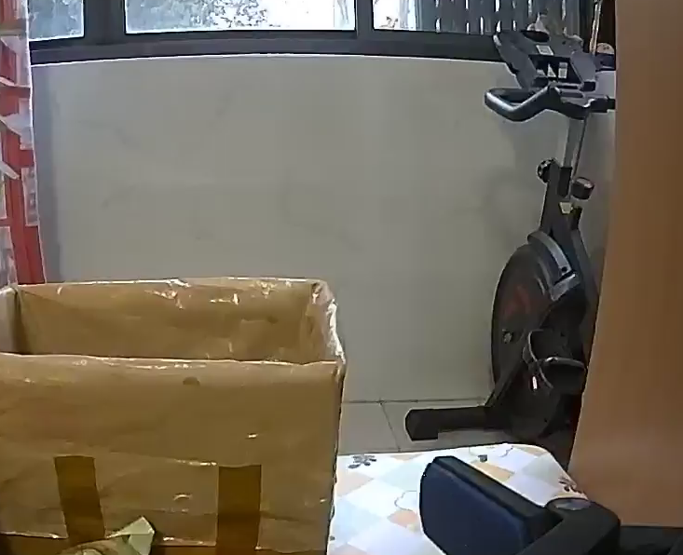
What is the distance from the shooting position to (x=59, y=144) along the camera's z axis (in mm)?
1773

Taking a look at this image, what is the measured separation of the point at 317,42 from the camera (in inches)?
75.05

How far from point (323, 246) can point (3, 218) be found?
33.58 inches

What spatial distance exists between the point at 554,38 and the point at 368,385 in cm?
109.5

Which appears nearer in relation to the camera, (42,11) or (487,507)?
(487,507)

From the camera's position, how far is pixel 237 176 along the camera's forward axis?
6.051ft

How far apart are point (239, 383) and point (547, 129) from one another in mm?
1665

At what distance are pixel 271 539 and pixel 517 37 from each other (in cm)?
143.3

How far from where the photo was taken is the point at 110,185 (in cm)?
181.1

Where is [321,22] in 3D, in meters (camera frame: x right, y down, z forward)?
(-0.035, -0.735, 1.923)

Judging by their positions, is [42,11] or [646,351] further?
[42,11]

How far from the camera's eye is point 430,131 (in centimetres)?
186.6

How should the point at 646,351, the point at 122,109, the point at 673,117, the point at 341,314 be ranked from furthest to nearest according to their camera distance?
the point at 341,314 → the point at 122,109 → the point at 646,351 → the point at 673,117

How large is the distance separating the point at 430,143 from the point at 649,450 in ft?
4.446

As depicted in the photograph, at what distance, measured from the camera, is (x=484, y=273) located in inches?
77.42

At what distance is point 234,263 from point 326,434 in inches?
58.82

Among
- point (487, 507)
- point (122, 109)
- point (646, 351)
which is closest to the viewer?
point (487, 507)

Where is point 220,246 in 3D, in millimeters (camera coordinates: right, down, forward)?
(-331, -86, 1883)

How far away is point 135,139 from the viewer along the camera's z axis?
5.881 feet

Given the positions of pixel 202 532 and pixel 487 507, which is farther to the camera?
pixel 202 532

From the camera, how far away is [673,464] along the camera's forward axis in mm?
579

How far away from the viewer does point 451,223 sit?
1926 millimetres

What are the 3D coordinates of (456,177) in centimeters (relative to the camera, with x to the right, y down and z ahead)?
(32.2, -27.4, 189.9)
